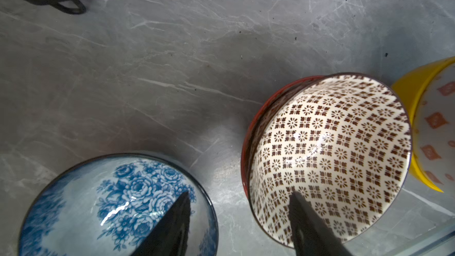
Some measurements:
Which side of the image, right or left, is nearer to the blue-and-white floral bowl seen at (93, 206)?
left
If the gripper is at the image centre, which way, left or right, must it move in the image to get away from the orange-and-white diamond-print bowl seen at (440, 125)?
left
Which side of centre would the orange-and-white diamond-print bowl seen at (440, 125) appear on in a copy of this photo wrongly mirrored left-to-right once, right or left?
left
